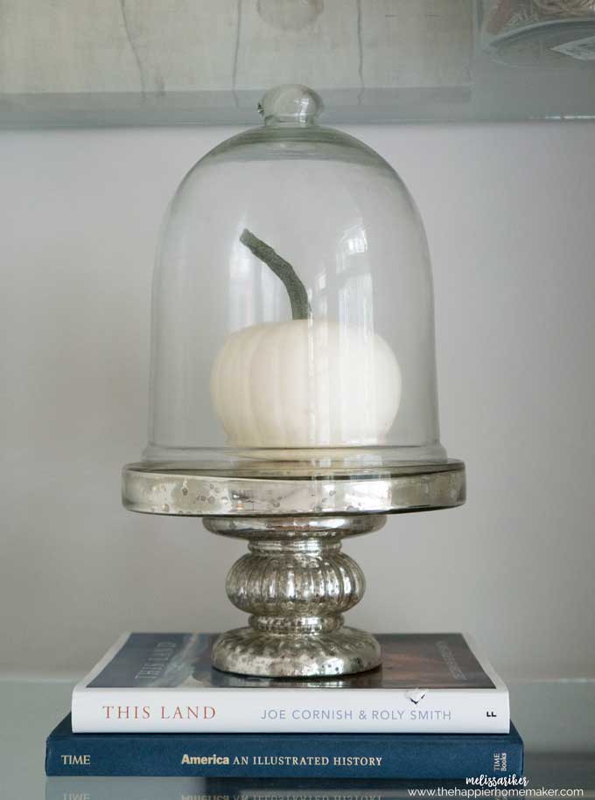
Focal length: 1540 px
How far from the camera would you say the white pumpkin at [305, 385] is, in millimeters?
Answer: 970 millimeters
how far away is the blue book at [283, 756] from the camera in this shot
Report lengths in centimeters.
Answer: 92.0 centimeters
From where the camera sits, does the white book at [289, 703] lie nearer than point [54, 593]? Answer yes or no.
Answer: yes
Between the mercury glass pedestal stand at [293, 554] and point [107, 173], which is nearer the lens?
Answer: the mercury glass pedestal stand at [293, 554]
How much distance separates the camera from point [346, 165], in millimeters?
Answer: 1048 millimeters
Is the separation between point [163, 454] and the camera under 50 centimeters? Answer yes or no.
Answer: no
